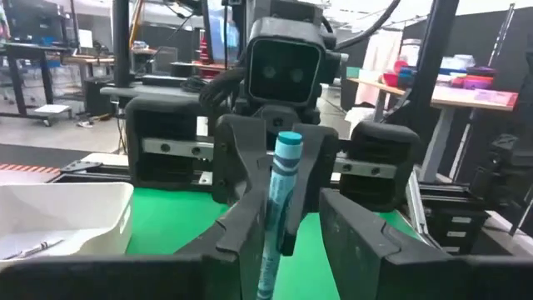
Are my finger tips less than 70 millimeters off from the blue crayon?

yes

